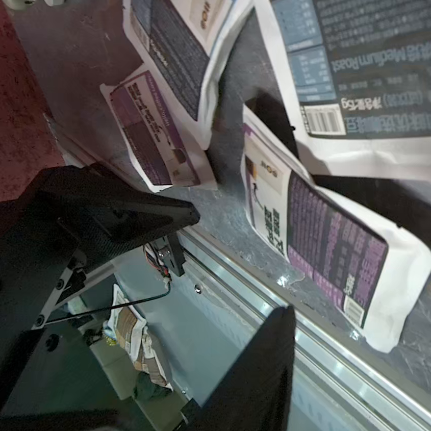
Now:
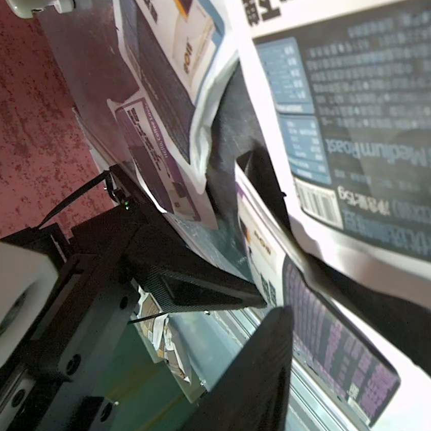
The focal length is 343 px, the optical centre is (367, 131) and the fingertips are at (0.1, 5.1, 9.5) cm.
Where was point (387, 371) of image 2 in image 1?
[377, 242]
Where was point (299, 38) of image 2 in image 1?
out of view
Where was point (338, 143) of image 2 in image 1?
[341, 62]
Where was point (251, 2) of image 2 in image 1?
out of view
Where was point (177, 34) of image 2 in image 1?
out of view
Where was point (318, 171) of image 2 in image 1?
[325, 91]
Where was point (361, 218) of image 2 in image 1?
[360, 119]
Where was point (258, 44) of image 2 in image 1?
out of view
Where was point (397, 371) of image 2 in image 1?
[385, 239]
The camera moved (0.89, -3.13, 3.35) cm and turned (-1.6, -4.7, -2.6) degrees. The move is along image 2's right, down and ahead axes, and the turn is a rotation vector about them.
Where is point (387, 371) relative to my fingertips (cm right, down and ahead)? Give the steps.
In image 1: (377, 242)
Lens distortion: small
Corrected for the turn = (377, 242) rotated by (1.6, 4.7, 2.6) degrees = (400, 233)
Parallax in y = 233 - 371 = -138 px
Pixels from centre = 233 - 131 = 102 px
Depth = (focal length × move down - pixels from centre × move ahead) / parallax = (343 × (-3.13) - 102 × 3.35) / (-138) = (-1073.59 - 341.7) / (-138) = -1415.29 / (-138) = 10.3 cm
Right of the camera ≈ 0.6 cm
Down from the camera ≈ 6.7 cm
Offset = (right, down, depth) - fingertips = (0.6, 6.7, 10.3) - (0.1, 5.1, 9.5) = (0.5, 1.6, 0.8) cm
Between the fingers? maybe
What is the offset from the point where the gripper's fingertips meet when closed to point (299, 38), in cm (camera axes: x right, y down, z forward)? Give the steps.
In image 1: out of view, so can't triangulate
Depth ≈ 8.7 cm
Right of the camera = (x - centre x) × depth / focal length = (299 - 367) × 8.7 / 343 = -1.7 cm
Down from the camera = (y - centre y) × depth / focal length = (38 - 131) × 8.7 / 343 = -2.4 cm
Offset = (right, down, depth) - fingertips = (-1.7, -2.4, 8.7) - (0.1, 5.1, 9.5) = (-1.8, -7.5, -0.8) cm
Between the fingers? no
